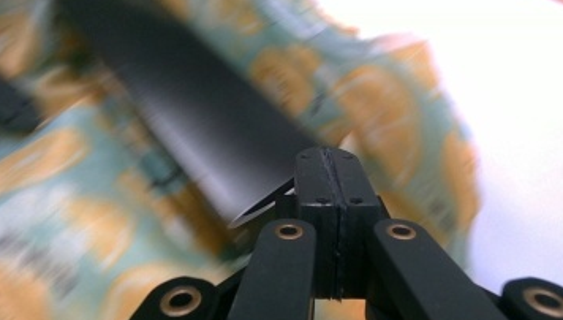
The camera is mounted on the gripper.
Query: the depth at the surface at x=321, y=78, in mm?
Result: The surface at x=321, y=78 sits about 156 millimeters away.
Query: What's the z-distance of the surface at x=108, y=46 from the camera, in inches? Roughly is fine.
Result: I'd say 7 inches.
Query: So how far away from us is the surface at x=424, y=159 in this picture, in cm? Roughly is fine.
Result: The surface at x=424, y=159 sits about 13 centimeters away.
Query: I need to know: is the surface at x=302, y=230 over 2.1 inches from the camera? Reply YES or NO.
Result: YES
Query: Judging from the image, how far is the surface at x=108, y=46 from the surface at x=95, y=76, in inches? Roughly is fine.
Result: Estimated: 2 inches.
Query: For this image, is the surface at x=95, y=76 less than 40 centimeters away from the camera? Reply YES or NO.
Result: YES
